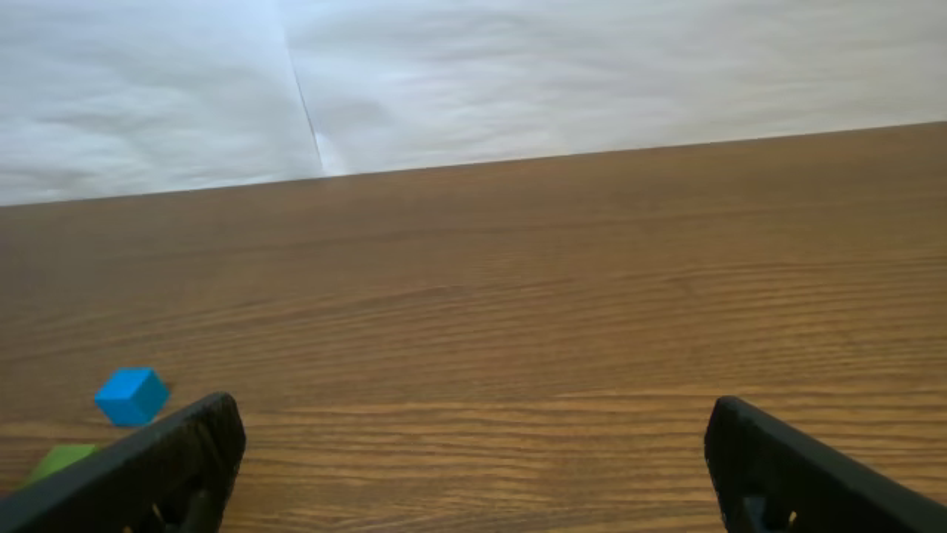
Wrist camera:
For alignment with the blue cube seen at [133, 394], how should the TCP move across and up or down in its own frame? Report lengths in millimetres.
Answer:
223 mm to the left, 145 mm down.
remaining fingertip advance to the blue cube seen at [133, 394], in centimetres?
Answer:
16.1 cm.
